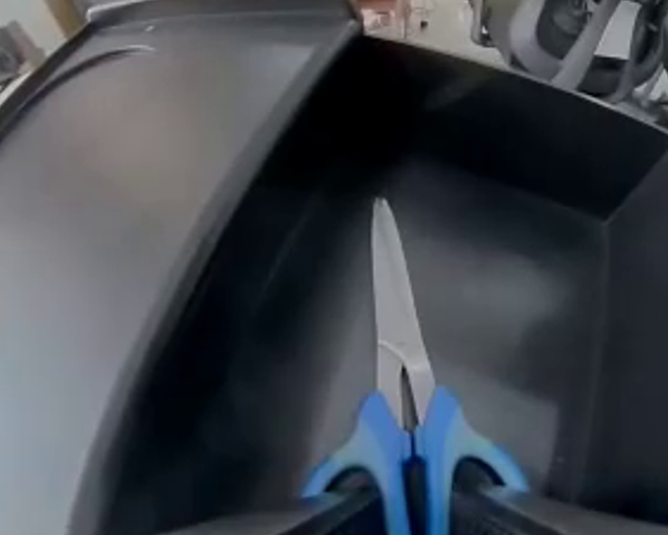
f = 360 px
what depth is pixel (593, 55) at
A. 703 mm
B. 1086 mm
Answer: A
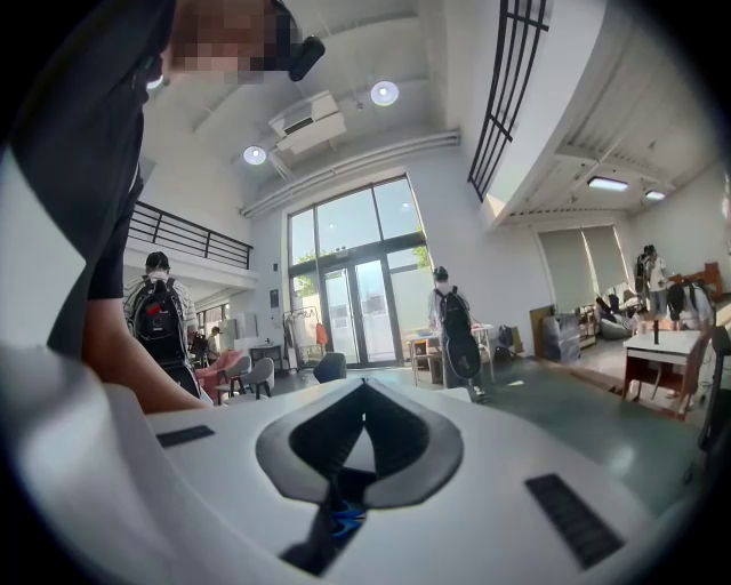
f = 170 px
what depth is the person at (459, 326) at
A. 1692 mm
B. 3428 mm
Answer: A
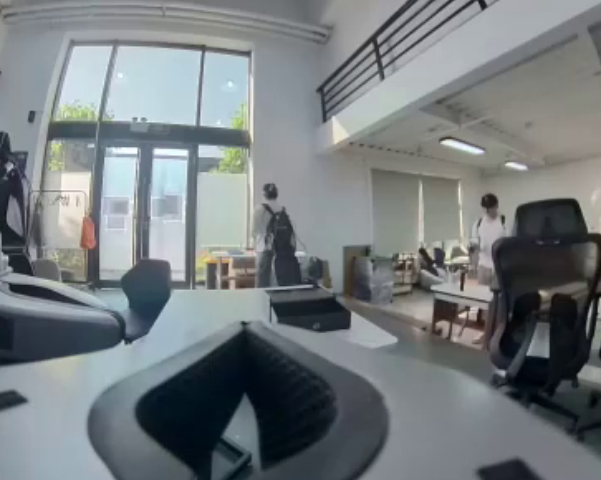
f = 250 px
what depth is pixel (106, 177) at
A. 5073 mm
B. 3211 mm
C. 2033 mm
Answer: B
